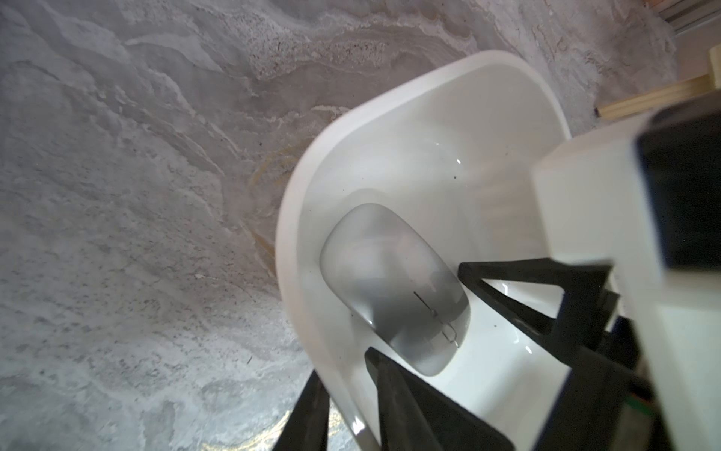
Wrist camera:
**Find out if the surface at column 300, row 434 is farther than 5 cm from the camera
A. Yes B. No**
A.

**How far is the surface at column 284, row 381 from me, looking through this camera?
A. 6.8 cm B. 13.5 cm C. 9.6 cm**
B.

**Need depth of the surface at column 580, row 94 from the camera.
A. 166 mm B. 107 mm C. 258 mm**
C.

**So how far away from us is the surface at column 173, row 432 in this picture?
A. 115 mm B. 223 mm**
A.

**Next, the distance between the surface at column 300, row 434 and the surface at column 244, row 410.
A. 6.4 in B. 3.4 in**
B.

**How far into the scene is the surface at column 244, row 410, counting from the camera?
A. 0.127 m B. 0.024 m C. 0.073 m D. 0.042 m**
A.

